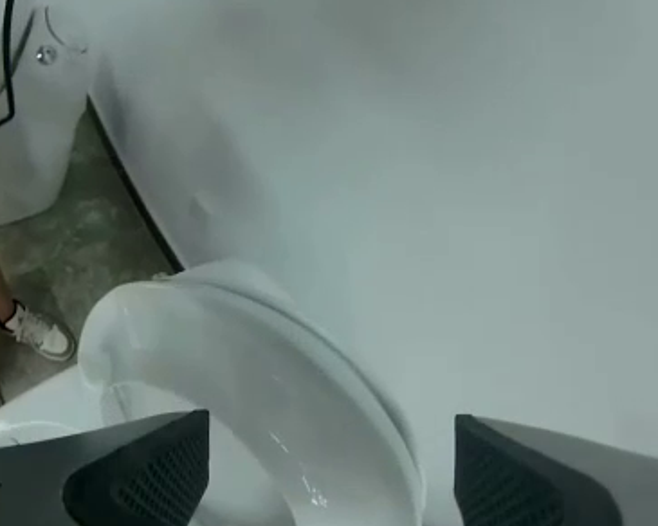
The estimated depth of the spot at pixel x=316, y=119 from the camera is 16.2 in.
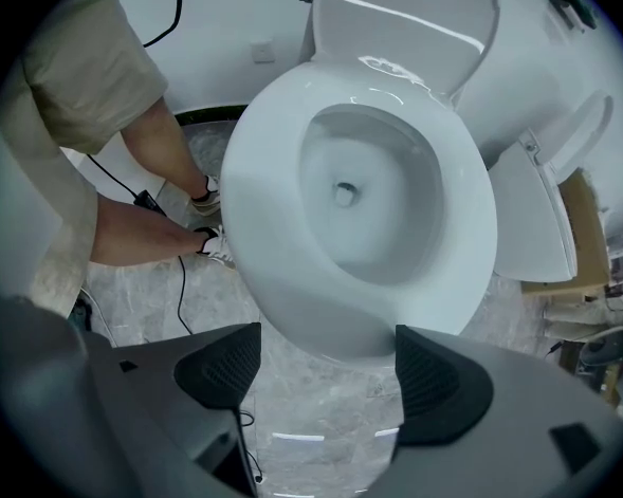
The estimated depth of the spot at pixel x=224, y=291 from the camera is 21.0 in.
